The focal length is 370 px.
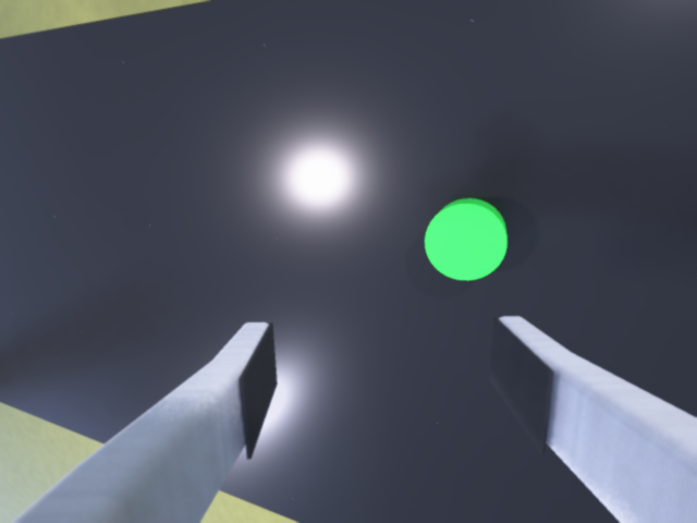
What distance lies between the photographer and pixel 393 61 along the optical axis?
26.3 centimetres

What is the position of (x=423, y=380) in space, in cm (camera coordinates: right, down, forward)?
(6.7, 10.7, 32.7)

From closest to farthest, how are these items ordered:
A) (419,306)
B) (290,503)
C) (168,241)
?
(419,306), (168,241), (290,503)

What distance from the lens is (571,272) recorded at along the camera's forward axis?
0.259 meters

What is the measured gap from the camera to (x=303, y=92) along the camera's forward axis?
0.294m

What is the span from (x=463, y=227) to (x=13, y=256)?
608mm

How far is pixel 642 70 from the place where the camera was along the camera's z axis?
215 mm

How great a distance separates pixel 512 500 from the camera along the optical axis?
32.7 cm

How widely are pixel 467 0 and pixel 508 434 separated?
0.330 meters

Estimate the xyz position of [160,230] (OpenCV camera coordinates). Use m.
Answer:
(-0.203, -0.034, 0.394)

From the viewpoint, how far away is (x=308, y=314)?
353mm

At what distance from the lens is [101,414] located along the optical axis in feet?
1.777

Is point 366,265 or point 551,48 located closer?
point 551,48

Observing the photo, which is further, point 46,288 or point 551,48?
point 46,288

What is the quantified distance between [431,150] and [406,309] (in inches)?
5.17

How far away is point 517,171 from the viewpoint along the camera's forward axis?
25.4 cm

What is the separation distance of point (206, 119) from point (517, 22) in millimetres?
260
